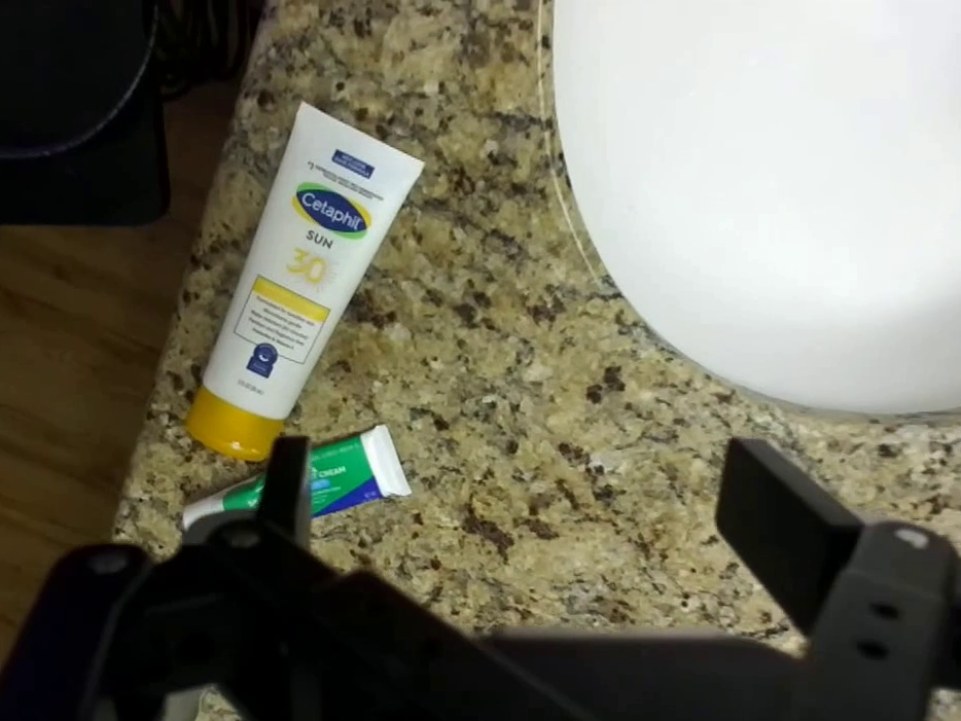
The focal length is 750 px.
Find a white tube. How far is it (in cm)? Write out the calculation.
Pixel: (307, 267)
Opposite edges: (206, 448), (363, 132)
Size in the image = √((363 − 206)² + (448 − 132)²) = 353 px
Real size ≈ 16.5 cm
Depth = focal length × real size ÷ size in the image = 750 × 16.5 ÷ 353 = 35.1 cm
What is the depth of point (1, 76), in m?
0.470
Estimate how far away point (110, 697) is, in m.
0.086
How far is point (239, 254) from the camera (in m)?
0.365
